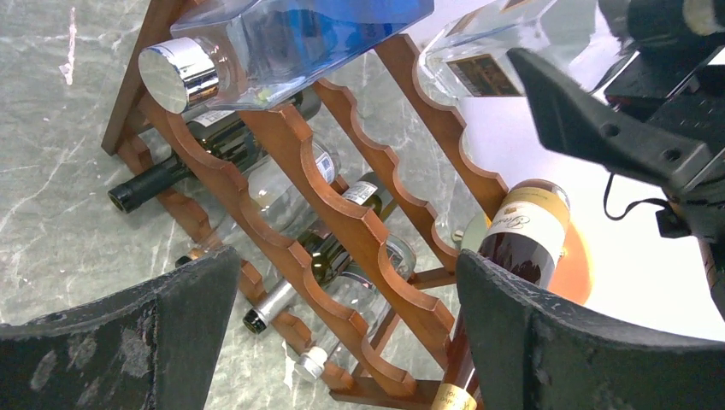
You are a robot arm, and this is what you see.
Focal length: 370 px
camera-nearest of pixel x=79, y=152 and pixel x=61, y=384: Pixel x=61, y=384.
more remote of pixel x=296, y=71 and pixel x=435, y=251: Pixel x=435, y=251.
real distance pixel x=109, y=376 to pixel x=61, y=384: 0.012 m.
front-most of pixel x=419, y=319, pixel x=508, y=23: Pixel x=508, y=23.
pixel x=109, y=376 z-depth: 0.073 m.
